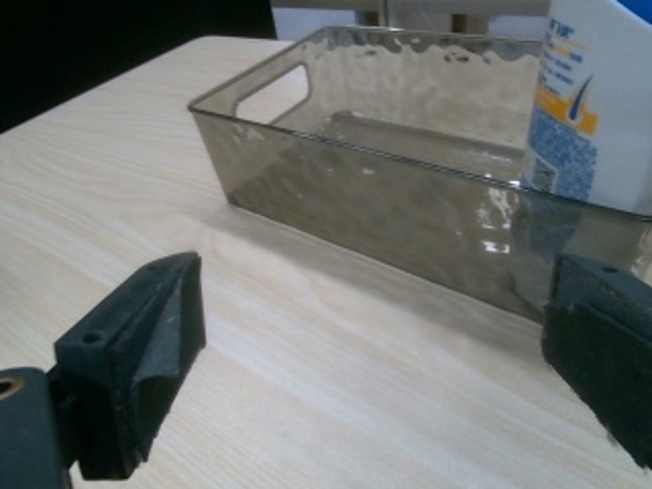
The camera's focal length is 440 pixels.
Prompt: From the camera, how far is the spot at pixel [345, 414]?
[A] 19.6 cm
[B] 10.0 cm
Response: [A] 19.6 cm

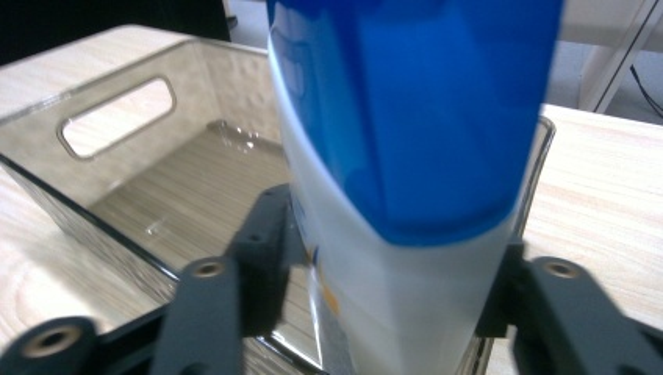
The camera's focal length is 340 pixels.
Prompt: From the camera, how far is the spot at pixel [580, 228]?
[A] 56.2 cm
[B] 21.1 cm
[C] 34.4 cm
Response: [B] 21.1 cm

